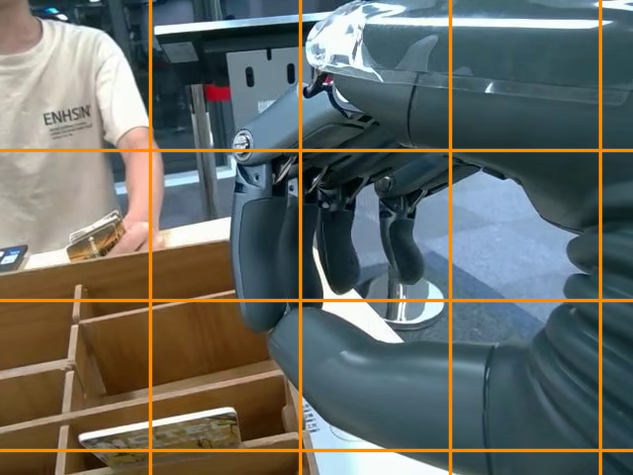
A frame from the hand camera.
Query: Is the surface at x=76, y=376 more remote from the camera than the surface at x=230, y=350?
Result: nope
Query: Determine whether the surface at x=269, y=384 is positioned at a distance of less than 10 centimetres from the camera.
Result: nope
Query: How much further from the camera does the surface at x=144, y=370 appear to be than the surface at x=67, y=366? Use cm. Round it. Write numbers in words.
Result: four centimetres
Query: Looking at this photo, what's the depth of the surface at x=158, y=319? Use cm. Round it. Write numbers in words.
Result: twenty-two centimetres
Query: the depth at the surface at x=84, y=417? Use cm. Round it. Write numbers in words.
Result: seventeen centimetres
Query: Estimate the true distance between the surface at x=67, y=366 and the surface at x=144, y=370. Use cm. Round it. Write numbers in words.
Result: five centimetres
